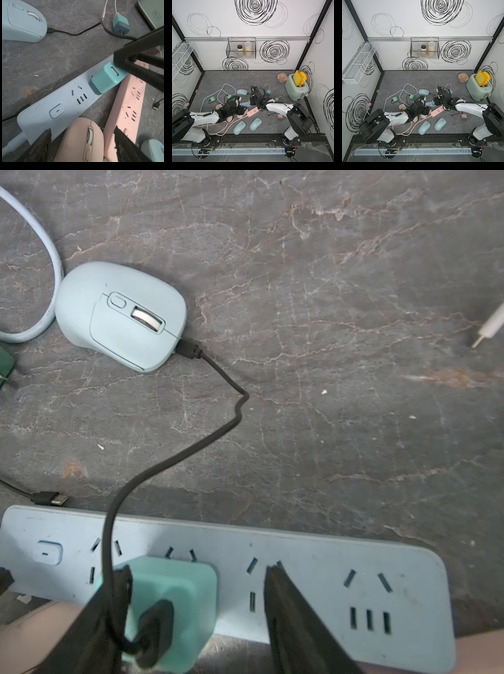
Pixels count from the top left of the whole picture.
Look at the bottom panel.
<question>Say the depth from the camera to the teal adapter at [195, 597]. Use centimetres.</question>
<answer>9.6 centimetres</answer>
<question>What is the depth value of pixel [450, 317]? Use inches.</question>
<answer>7.4 inches</answer>
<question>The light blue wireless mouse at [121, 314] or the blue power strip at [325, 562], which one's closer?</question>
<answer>the blue power strip</answer>
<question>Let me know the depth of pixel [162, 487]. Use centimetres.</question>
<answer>17.3 centimetres</answer>
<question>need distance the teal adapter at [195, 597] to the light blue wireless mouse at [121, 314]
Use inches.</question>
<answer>6.0 inches</answer>
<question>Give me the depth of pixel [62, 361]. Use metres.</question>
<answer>0.196 metres</answer>
